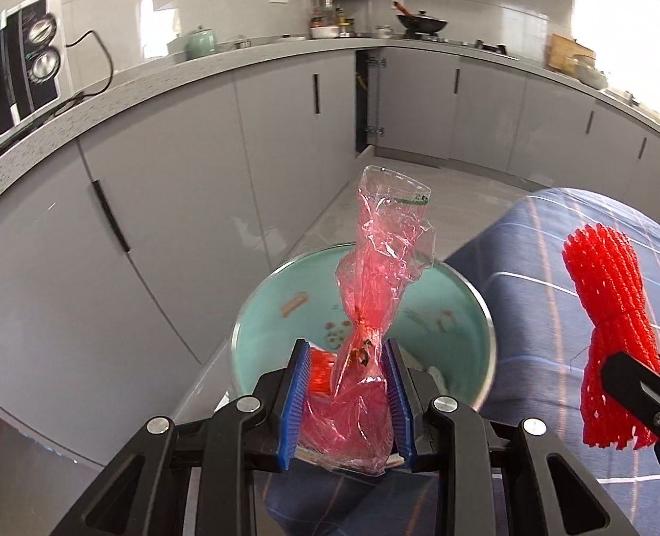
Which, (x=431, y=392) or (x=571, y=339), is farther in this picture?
(x=571, y=339)

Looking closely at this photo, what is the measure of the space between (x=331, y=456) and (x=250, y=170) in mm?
775

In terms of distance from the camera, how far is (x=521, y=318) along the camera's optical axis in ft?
0.696

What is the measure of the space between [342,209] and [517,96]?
1175 mm

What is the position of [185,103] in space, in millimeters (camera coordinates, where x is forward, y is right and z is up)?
(487, -289, 326)

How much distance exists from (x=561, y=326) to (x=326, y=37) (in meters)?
1.705

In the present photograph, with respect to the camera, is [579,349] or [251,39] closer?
[579,349]

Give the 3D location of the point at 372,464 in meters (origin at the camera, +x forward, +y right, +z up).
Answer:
(0.094, 0.015, -0.072)

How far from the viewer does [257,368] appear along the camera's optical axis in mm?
274

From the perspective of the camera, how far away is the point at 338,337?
40.5 centimetres

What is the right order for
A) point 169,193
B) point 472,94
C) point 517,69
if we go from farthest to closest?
point 472,94 > point 517,69 > point 169,193

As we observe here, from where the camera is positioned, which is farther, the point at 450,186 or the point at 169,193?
the point at 450,186

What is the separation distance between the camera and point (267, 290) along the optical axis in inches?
11.58

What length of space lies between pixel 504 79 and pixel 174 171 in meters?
1.632

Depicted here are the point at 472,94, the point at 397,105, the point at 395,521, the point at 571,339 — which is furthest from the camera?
the point at 397,105

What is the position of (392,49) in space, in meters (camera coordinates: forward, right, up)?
(1.342, 0.334, 1.224)

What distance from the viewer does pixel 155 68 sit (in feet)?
2.708

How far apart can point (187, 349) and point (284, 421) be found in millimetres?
747

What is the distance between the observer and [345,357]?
0.355ft

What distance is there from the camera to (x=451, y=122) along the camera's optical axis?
1.504 metres

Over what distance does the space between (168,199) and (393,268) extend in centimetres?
56.4

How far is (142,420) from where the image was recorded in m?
0.573

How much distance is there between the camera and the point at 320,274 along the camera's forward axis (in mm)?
333
